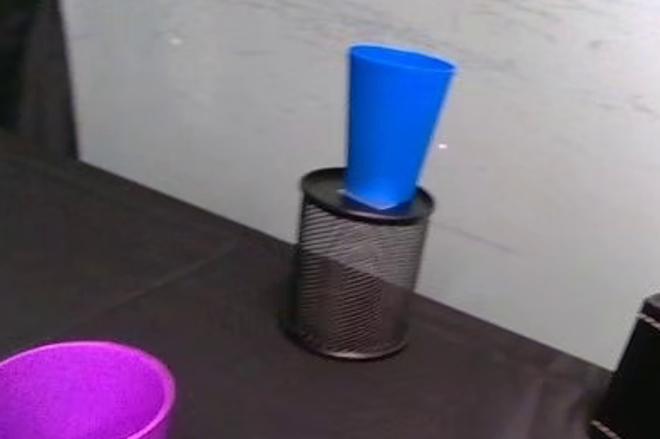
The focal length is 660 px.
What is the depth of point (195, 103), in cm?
90.1
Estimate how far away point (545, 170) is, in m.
0.693
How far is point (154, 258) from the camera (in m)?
0.488
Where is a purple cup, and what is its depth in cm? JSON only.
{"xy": [67, 419], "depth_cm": 25.7}
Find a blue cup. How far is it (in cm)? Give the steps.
Position in the image: (399, 87)
Opposite edges: (349, 114), (429, 140)
Apparent size = sqrt((429 - 349)^2 + (140 - 114)^2) = 84 px
Physical size: about 4.9 cm
Distance from the camera = focal length * physical size / apparent size = 660 * 4.9 / 84 = 38.5 cm
